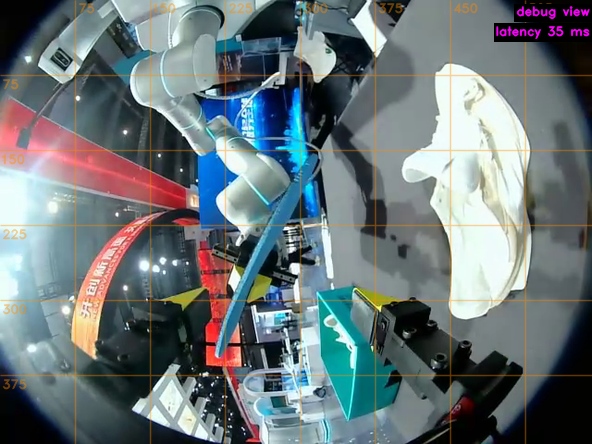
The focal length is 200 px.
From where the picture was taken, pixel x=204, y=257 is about 6.1m away.
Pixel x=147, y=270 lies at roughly 4.1m from the camera.
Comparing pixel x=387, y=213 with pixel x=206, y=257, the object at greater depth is pixel x=206, y=257.
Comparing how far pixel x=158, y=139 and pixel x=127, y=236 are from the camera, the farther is pixel x=158, y=139.
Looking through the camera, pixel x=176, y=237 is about 5.6m away.
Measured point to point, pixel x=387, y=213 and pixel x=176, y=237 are 6.5m apart.
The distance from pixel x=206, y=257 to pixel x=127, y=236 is 3.0m.
